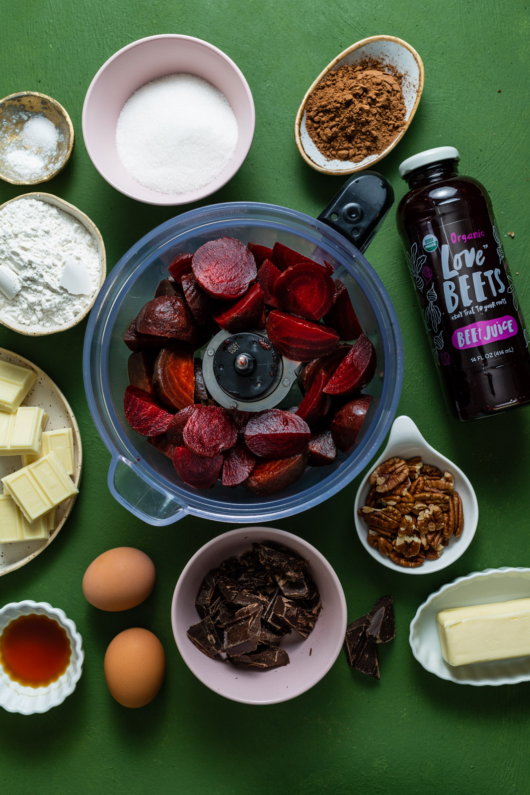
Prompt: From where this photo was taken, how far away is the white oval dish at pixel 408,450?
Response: about 17.7 inches

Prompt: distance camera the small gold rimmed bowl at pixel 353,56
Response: about 17.8 inches

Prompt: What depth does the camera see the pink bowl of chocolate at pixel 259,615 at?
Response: about 17.0 inches

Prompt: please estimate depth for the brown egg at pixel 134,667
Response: about 17.4 inches

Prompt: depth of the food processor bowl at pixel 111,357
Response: about 17.0 inches

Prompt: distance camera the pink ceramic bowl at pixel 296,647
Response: about 17.7 inches

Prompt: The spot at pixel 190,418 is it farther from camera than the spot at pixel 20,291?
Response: nope

